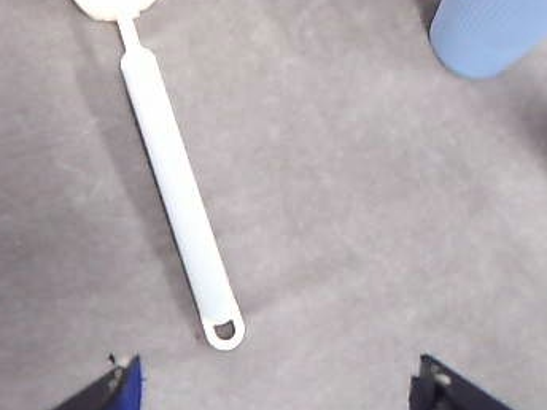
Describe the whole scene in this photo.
A white utensil with a long handle lies on a mottled grey surface, its head cut off by the top edge of the photo. Part of a light blue object with a rounded base shows in the top right corner. Dark gripper parts poke in at the bottom left and bottom right.
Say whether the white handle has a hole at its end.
Yes, it does.
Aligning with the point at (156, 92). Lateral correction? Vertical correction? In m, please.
Jog 0.066 m to the left and 0.008 m up.
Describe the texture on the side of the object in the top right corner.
Fine ridges
